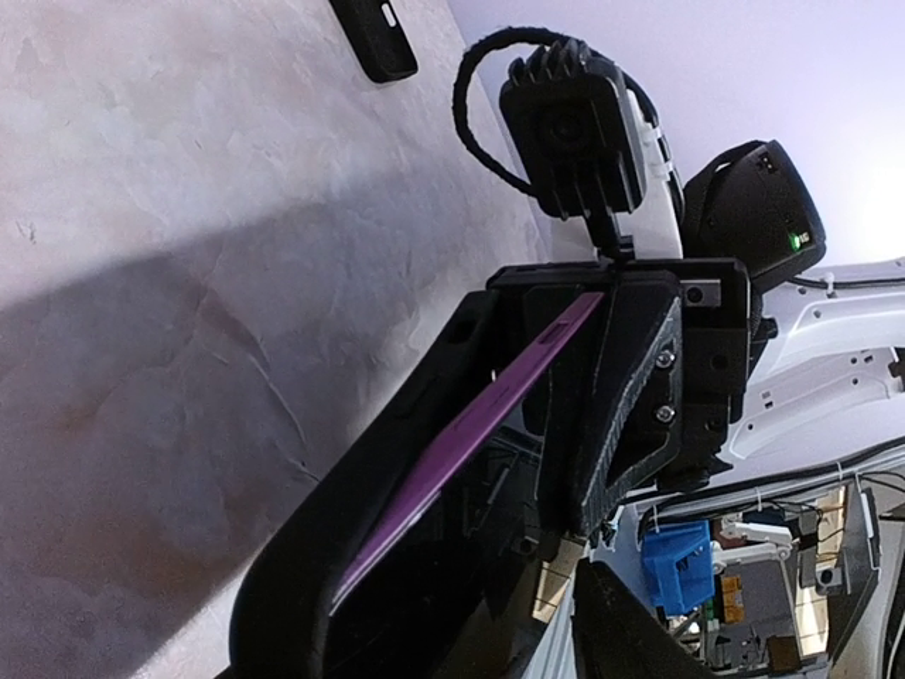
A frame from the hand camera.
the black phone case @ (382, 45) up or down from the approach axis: Up.
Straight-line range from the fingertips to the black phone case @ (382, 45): 32 cm.
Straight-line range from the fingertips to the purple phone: 4 cm.
